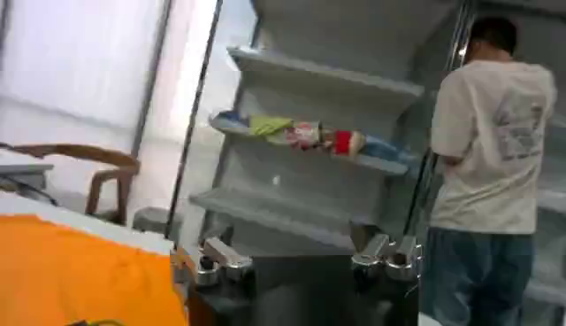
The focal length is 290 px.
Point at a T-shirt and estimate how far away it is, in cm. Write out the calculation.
Pixel: (496, 101)
Endpoints: (477, 231), (501, 63)
Size in the image = sqrt((501 - 477)^2 + (231 - 63)^2) = 170 px
True size ≈ 57.3 cm
Depth = focal length * true size / size in the image = 290 * 57.3 / 170 = 97.7 cm
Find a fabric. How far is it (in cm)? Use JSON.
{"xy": [478, 264], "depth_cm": 97.0}
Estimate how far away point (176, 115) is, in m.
1.959
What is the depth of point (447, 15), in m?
1.236
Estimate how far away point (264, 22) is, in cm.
166.6
